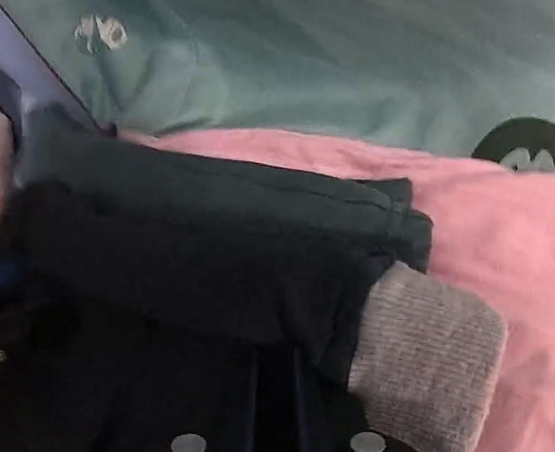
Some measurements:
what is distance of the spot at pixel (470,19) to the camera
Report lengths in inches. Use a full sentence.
From the viewpoint of this photo, the spot at pixel (470,19) is 6.2 in away.
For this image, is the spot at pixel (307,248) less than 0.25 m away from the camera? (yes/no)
yes
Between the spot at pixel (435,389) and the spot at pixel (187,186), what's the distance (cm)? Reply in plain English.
Straight-line distance, the spot at pixel (435,389) to the spot at pixel (187,186): 11.1 cm.
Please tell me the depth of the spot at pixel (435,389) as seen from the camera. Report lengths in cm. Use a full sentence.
The spot at pixel (435,389) appears at a camera distance of 9.3 cm.
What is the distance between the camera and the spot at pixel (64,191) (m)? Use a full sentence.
The spot at pixel (64,191) appears at a camera distance of 0.184 m.
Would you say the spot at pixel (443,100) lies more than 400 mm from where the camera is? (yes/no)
no
